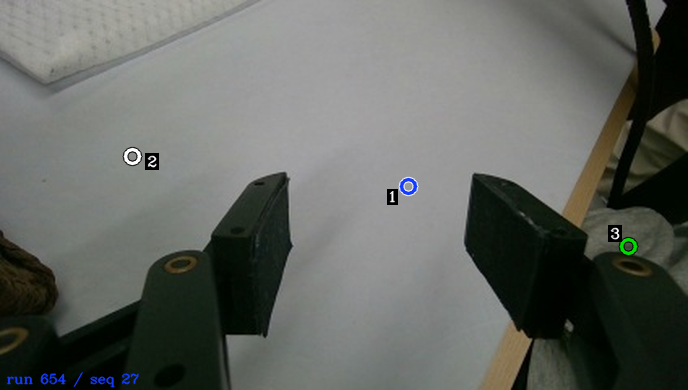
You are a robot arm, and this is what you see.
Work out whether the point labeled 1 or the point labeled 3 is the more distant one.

The point labeled 3.

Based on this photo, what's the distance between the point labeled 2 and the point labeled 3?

11.7 in.

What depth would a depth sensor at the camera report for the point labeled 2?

5.6 in.

